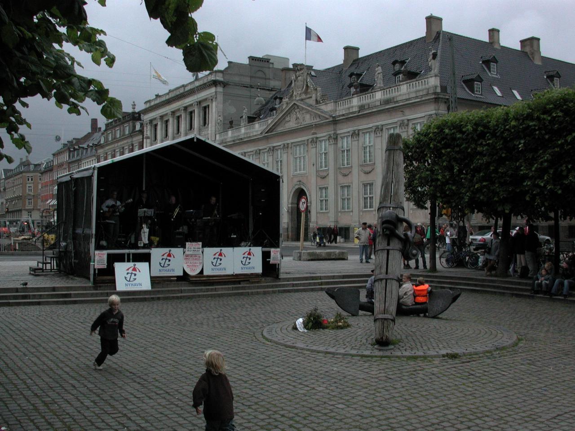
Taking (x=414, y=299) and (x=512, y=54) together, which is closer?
(x=414, y=299)

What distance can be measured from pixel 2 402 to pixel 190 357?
3016 mm

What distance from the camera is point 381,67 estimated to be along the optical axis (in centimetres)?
5297

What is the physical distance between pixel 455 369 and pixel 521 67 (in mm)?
50092

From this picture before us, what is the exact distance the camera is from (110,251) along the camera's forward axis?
16828 mm

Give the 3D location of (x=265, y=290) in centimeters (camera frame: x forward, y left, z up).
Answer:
(1833, 67, -230)

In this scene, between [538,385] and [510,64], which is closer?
[538,385]

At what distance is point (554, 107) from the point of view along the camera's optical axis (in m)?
17.7

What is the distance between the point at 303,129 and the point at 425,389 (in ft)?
163

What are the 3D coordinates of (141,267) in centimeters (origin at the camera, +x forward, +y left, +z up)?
(1692, 411, -146)

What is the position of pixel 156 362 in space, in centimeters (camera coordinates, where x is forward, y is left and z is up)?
(895, 196, -220)

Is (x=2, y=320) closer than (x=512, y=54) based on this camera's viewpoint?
Yes

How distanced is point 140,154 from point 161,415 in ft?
41.6

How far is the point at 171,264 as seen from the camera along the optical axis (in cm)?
1772

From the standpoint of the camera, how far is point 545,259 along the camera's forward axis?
20859 millimetres

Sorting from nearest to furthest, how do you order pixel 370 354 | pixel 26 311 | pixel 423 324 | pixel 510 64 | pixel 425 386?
pixel 425 386, pixel 370 354, pixel 423 324, pixel 26 311, pixel 510 64

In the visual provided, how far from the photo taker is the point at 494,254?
69.3ft

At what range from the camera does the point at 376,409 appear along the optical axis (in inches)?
264

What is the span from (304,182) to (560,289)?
4077 cm

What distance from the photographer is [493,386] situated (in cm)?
759

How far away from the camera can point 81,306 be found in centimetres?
1504

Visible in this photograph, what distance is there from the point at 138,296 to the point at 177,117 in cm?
6151

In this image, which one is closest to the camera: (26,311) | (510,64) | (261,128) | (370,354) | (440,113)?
(370,354)
